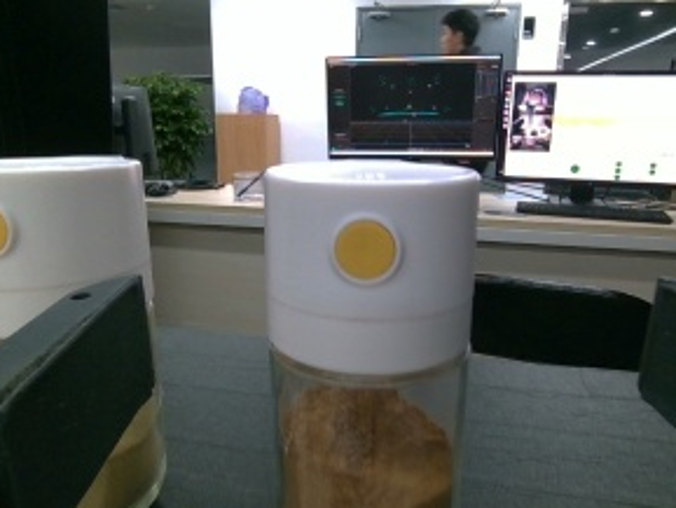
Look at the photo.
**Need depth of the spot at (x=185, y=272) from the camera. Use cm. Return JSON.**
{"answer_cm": 171.0}

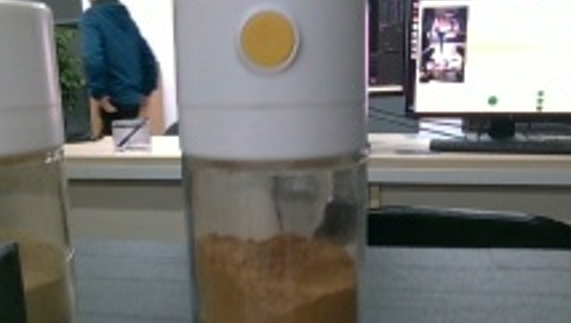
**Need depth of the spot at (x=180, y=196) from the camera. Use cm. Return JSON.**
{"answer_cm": 161.0}

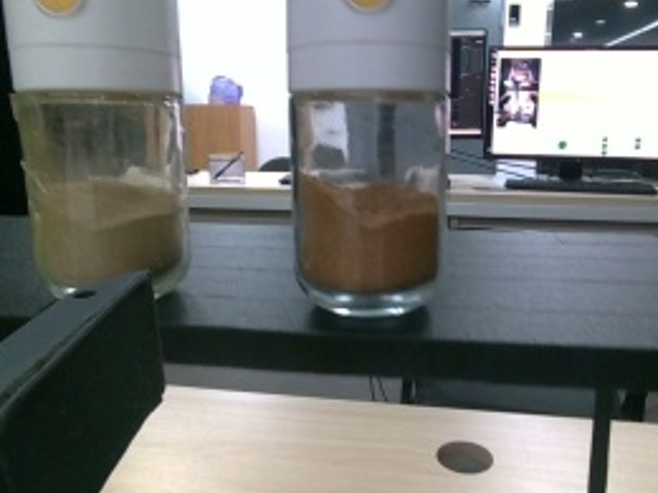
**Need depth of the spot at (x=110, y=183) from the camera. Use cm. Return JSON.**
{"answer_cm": 20.5}

